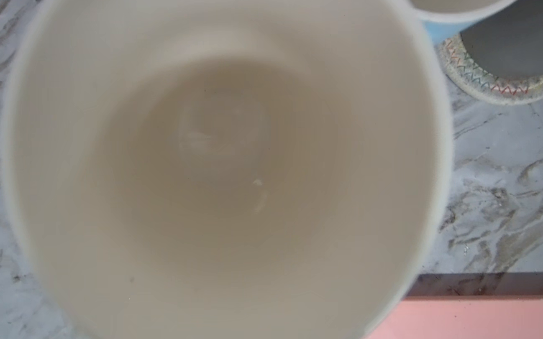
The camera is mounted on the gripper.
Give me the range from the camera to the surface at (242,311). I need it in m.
0.073 m

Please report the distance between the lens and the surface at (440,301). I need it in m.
0.224 m

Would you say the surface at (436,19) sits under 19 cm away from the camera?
Yes

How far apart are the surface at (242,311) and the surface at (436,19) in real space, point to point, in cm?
10.9 cm

